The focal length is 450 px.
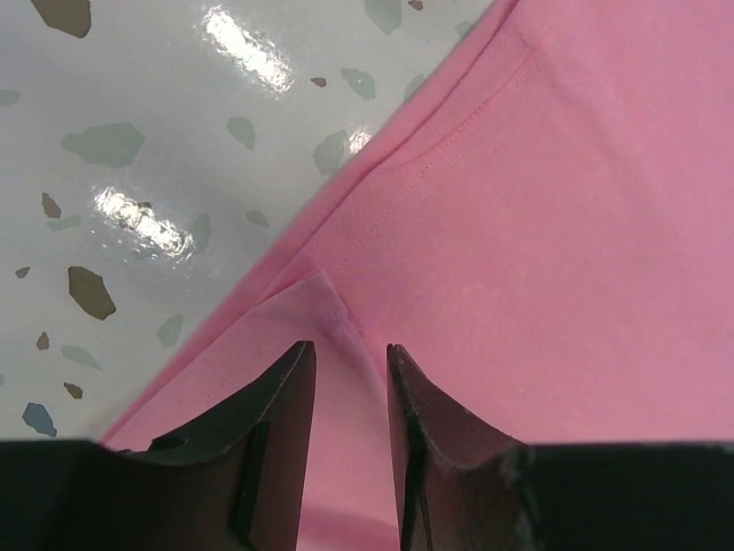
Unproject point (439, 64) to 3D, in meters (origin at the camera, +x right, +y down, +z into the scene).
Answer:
(0.023, -0.076, 0.158)

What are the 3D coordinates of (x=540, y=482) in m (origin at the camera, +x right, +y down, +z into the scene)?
(0.012, 0.015, 0.032)

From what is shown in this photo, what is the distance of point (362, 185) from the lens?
16.5 cm

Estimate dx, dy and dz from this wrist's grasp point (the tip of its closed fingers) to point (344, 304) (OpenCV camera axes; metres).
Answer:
(-0.004, -0.014, 0.029)

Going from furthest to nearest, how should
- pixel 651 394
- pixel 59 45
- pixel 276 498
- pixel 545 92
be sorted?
1. pixel 651 394
2. pixel 545 92
3. pixel 59 45
4. pixel 276 498

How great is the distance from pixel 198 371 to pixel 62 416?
54mm

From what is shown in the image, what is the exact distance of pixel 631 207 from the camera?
0.188 metres

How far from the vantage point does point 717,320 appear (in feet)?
0.703

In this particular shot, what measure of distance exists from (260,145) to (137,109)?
41 millimetres

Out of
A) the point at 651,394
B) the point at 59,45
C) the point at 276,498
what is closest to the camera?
the point at 276,498

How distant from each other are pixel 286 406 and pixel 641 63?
0.182 m

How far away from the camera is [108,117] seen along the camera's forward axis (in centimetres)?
14.4

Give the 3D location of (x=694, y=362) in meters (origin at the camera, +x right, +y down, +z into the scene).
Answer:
(0.159, 0.041, 0.219)

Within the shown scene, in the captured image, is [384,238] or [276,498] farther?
[384,238]

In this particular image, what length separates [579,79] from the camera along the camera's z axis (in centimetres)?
16.9

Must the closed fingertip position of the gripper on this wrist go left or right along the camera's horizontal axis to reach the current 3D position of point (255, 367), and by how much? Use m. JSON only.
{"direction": "left", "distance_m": 0.039}

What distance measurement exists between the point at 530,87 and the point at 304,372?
0.131 metres

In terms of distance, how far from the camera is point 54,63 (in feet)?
0.451

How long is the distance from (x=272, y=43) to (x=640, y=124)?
0.145 meters

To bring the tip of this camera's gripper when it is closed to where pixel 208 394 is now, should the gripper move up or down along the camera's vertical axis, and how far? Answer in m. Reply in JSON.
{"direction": "down", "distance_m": 0.021}

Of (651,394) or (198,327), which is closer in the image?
(198,327)

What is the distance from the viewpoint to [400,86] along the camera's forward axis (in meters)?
0.158

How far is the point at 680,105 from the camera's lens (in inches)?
7.05

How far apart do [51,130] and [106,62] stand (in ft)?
0.093

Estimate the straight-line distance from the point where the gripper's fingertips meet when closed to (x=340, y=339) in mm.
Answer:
34

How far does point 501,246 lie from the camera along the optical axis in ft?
0.598

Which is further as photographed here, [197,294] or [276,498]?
[197,294]
